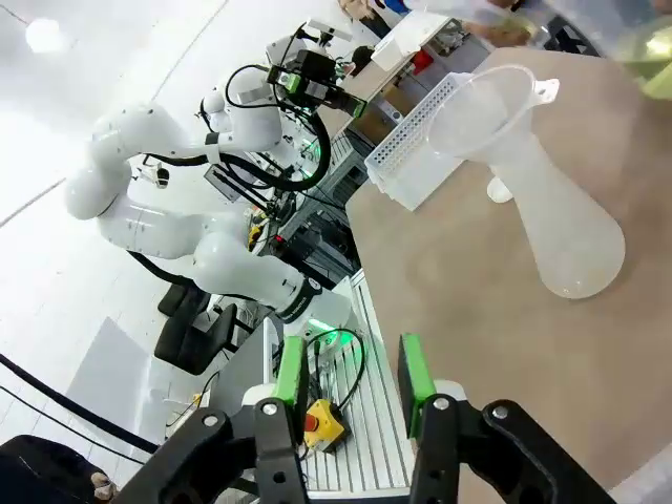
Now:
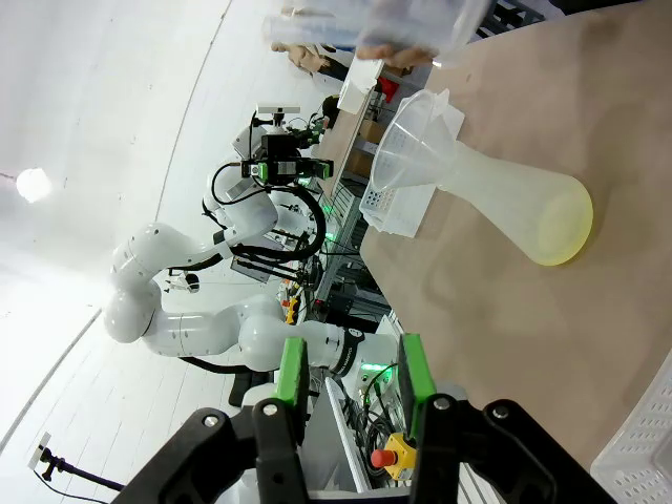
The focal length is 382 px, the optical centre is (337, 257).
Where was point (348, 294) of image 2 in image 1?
[311, 241]
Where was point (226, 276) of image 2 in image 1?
[195, 183]
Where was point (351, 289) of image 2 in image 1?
[314, 237]
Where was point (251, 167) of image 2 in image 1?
[281, 74]
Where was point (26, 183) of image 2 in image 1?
[37, 32]
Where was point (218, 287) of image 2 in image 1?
[185, 191]
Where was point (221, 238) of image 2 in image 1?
[213, 140]
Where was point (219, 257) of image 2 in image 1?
[205, 159]
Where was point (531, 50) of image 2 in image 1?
[602, 83]
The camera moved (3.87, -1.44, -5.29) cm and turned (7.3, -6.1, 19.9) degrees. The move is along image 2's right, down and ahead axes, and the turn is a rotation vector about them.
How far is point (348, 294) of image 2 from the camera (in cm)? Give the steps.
In image 1: (311, 241)
Lens distortion: small
Without the rotation = (311, 241) rotated by (-7.3, 6.1, -19.9) degrees = (355, 292)
Disparity in x = 355 - 348 = 7 px, too small to triangulate
Depth by eye ~ 205.3 cm
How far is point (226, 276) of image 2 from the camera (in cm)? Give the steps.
In image 1: (195, 183)
Lens distortion: too large to triangulate
Depth by eye ~ 410.1 cm
